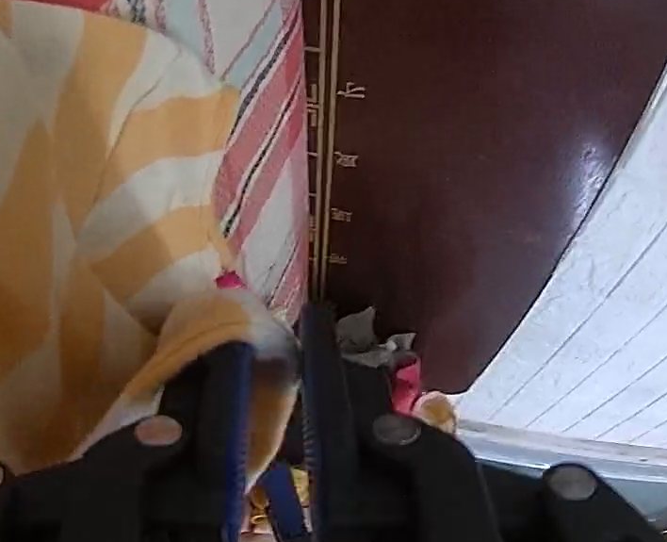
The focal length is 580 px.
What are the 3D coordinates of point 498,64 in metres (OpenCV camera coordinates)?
(0.113, -0.134, 0.359)

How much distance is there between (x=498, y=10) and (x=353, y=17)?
0.096 m

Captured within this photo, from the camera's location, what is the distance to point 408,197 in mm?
496

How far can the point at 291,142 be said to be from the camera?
0.375 m

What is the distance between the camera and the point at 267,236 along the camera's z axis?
382 millimetres

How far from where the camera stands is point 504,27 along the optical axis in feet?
1.095

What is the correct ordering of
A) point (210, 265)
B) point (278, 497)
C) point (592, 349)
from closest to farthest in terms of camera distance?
point (210, 265)
point (278, 497)
point (592, 349)

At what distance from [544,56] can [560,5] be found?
0.040m

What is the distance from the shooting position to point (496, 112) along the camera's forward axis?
395 millimetres

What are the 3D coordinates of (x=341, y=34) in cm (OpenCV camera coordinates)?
(0.7, -15.8, 36.7)

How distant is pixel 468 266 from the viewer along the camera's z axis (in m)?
0.561

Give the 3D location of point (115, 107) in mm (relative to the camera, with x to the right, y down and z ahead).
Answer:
(-63, -46, 153)

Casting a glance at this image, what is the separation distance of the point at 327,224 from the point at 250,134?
266 millimetres

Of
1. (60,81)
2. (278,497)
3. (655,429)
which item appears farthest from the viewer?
(655,429)

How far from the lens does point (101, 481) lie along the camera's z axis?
0.069m

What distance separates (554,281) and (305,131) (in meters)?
0.335

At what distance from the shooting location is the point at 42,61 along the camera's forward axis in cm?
11.7

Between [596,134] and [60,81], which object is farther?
[596,134]

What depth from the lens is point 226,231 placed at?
29.9 cm

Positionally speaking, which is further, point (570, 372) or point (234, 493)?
point (570, 372)

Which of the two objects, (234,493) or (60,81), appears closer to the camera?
(234,493)

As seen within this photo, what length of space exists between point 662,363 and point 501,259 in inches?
14.14

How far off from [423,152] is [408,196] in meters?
0.057
